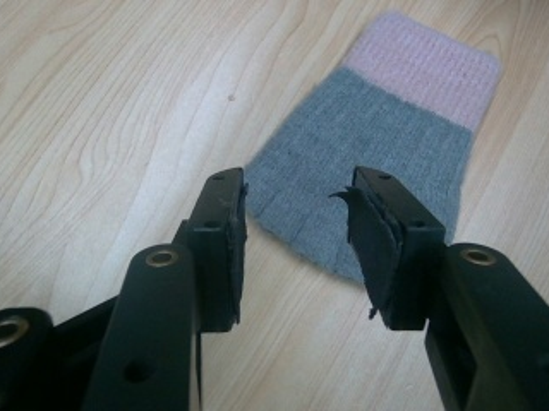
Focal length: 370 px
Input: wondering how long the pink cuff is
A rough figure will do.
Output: Roughly 86 millimeters
